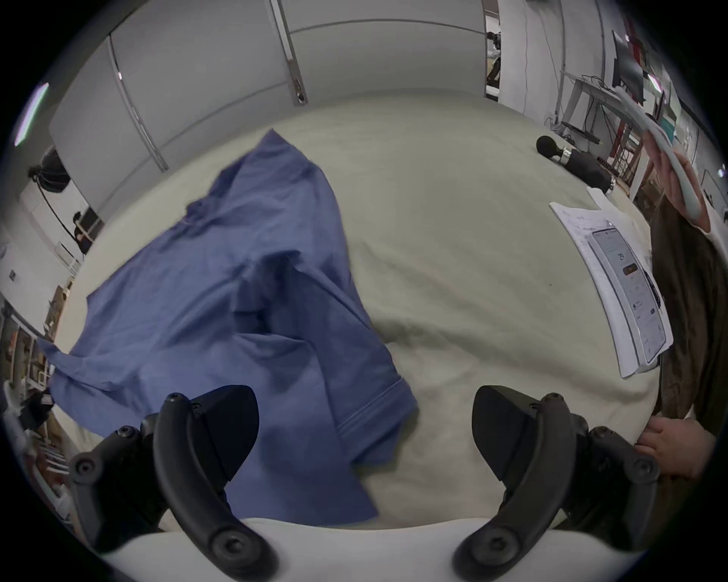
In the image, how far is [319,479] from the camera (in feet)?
0.371

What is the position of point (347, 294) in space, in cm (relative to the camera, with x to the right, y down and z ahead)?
(-1.1, 0.2, 15.3)

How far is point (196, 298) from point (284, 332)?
4.12 inches

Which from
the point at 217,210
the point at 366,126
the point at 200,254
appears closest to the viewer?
the point at 200,254

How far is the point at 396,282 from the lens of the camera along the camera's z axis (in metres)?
0.160

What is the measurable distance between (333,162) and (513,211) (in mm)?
237

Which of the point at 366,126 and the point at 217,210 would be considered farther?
the point at 366,126

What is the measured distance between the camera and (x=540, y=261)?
155mm

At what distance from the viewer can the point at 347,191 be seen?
224mm

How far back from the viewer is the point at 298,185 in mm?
225

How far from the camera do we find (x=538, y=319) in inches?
5.13

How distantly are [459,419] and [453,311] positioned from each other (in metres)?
0.074

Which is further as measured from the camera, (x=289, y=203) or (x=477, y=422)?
(x=289, y=203)

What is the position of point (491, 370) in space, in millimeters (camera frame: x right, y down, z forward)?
(85, 52, 121)

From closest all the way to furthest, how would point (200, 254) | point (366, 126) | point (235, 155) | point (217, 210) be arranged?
point (200, 254) → point (217, 210) → point (366, 126) → point (235, 155)

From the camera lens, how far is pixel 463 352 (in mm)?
130

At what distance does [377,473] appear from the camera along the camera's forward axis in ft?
0.330

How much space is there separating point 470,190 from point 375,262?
0.147 meters

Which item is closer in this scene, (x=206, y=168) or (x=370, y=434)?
(x=370, y=434)

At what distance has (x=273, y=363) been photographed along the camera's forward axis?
0.135 meters

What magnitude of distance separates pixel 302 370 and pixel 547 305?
0.195 metres

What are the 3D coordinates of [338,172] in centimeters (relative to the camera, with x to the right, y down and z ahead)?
(-3.2, -15.2, 24.8)

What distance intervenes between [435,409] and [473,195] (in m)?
0.213
